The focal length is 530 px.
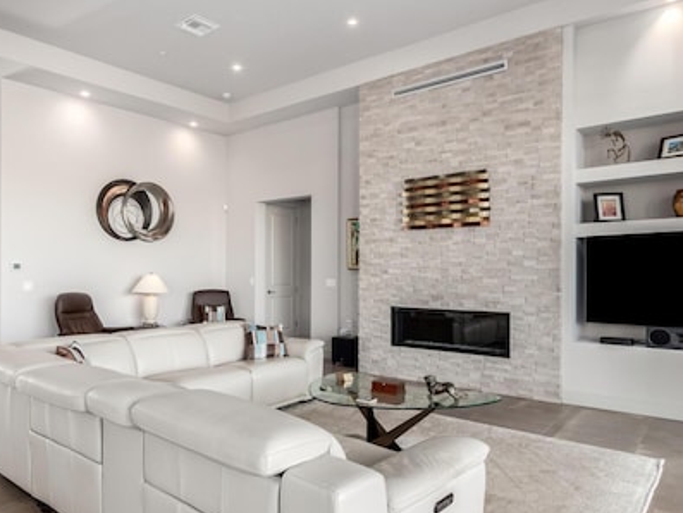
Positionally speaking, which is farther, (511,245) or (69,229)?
(69,229)

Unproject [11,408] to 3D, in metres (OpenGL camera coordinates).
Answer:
(-1.77, -0.82, -2.64)

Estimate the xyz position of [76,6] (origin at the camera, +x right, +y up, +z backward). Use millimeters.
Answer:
(-2491, 2343, -4854)

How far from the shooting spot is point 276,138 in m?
8.03

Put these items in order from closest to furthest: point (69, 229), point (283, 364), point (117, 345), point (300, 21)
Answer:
point (117, 345) < point (283, 364) < point (300, 21) < point (69, 229)

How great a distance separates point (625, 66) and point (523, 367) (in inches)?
112

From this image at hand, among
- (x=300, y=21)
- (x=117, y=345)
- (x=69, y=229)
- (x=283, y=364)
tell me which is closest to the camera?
(x=117, y=345)

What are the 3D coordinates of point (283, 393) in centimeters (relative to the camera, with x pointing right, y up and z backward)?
(-52, -118, -453)

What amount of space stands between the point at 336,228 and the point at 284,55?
2.25 metres

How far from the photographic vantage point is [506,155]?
18.2 ft

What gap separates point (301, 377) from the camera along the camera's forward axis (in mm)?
4726

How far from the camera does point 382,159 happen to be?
637 centimetres

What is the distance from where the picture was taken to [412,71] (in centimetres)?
616

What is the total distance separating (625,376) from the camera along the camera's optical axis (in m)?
4.94

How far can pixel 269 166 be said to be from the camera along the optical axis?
26.6 feet

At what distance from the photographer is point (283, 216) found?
8.67 m

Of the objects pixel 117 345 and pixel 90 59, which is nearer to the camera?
pixel 117 345

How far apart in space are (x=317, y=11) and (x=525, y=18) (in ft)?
6.48

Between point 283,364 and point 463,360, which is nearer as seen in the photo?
point 283,364

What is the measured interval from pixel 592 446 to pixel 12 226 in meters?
6.15

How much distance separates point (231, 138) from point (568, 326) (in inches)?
229

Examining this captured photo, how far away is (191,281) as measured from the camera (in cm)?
809

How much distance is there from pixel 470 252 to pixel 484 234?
221 millimetres
